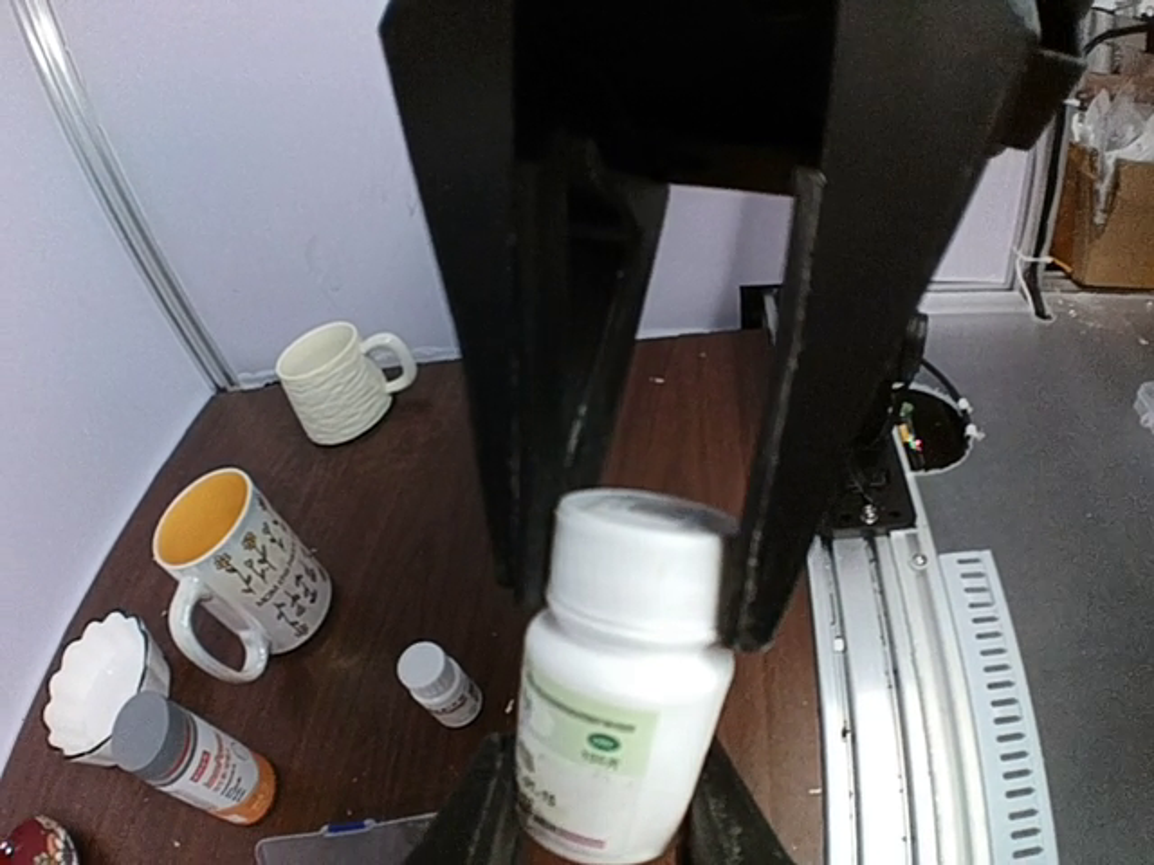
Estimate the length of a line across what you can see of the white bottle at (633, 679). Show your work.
Real size ≈ 2.6 cm
Endpoints: (522, 668), (729, 689)
Size in the image = √((729 − 522)² + (689 − 668)²) = 208 px
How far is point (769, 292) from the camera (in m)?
0.60
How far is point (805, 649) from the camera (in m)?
0.33
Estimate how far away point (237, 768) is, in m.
0.29
